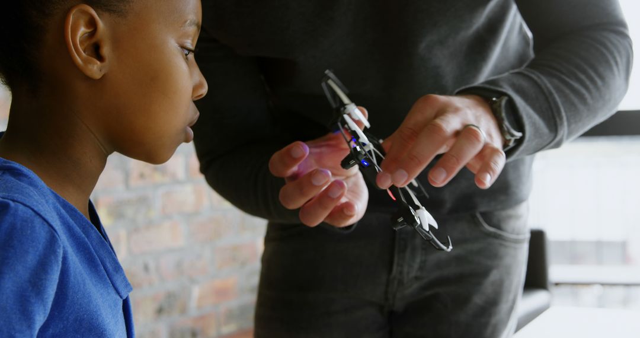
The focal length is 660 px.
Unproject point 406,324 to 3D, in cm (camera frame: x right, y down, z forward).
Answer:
(13, 23, 100)

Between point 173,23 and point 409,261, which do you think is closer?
point 173,23

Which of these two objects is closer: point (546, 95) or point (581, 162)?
point (546, 95)

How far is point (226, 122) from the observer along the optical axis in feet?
3.44

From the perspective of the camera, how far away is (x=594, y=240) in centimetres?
257

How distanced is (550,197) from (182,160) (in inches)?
54.3

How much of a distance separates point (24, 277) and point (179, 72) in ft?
0.99

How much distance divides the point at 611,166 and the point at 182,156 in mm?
1531

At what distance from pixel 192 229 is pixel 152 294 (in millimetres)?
236

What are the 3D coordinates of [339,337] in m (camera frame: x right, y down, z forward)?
(0.03, 0.25, 1.00)

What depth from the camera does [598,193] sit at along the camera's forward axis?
2.47 metres

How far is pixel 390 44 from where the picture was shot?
0.94 metres

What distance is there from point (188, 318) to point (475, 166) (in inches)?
64.3

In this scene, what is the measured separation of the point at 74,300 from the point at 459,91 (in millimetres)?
480

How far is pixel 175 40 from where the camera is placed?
0.74m

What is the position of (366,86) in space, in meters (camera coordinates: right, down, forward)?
(0.07, -0.12, 0.97)

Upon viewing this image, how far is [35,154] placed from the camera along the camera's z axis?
0.69m

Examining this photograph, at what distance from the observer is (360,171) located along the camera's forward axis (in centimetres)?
94

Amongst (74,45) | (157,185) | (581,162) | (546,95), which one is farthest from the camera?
(581,162)

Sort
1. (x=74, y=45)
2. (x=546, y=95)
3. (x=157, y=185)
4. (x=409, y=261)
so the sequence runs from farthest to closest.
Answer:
(x=157, y=185), (x=409, y=261), (x=546, y=95), (x=74, y=45)

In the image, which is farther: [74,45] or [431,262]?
[431,262]

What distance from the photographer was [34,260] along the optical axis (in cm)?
54

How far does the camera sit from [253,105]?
105 cm
